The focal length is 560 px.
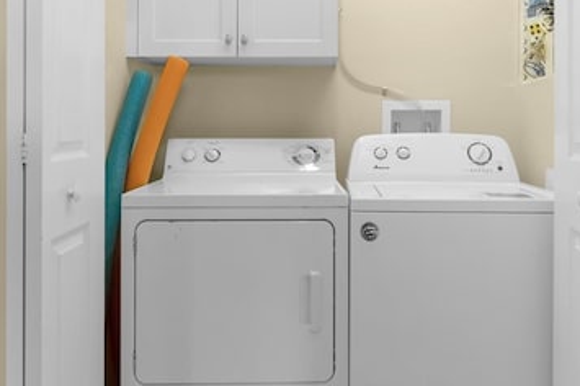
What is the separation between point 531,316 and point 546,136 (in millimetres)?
705

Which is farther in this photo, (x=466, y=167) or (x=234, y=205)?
(x=466, y=167)

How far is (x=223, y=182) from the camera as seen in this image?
2073mm

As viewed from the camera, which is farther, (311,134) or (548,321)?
(311,134)

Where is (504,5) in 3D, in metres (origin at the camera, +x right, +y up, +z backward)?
(0.90, 0.79, -2.25)

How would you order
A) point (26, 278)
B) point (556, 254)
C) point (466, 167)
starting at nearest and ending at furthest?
point (26, 278) → point (556, 254) → point (466, 167)

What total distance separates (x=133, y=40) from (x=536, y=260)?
1.56 meters

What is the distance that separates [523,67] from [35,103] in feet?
5.99

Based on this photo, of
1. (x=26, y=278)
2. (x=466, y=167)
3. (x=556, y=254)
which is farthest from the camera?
(x=466, y=167)

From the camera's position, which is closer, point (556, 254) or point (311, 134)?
point (556, 254)

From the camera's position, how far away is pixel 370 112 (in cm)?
235

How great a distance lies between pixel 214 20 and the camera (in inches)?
79.9

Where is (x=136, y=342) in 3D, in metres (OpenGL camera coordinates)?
(-0.45, -0.43, -1.71)

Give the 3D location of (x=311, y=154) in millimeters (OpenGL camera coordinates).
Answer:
(85, 154, -2182)

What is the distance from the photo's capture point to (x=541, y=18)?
2.02m

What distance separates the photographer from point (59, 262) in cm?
134

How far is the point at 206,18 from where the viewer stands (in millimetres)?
2031

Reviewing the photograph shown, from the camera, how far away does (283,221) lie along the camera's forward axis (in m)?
1.65

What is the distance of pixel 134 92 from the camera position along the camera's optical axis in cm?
199

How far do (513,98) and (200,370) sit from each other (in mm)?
1608

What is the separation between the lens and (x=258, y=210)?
5.44 ft

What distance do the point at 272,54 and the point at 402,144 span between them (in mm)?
605

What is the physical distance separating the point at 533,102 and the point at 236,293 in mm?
1340
